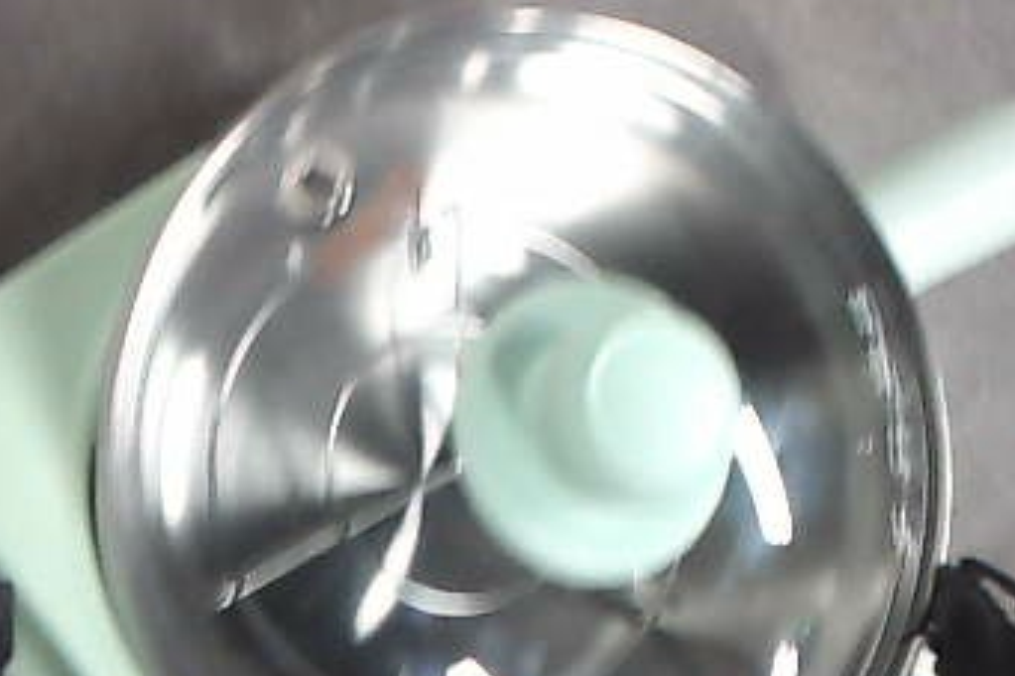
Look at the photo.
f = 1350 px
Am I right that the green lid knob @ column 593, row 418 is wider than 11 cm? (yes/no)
no

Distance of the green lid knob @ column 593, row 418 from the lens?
The depth is 199 mm.

